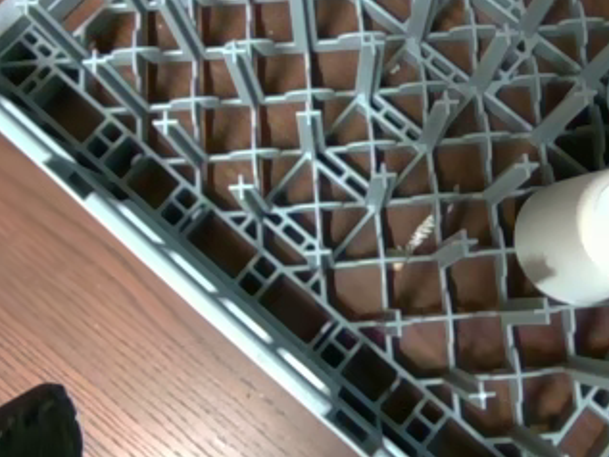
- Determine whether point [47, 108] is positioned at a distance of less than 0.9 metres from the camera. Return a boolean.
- true
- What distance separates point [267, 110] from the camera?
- approximately 0.412 metres
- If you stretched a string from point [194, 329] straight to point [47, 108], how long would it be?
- approximately 0.178 metres
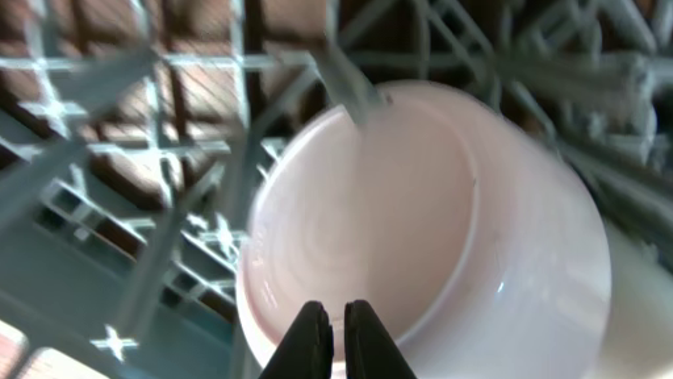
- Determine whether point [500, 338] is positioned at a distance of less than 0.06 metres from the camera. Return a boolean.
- false
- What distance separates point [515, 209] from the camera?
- approximately 0.101 metres
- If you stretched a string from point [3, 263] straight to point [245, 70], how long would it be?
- approximately 0.126 metres
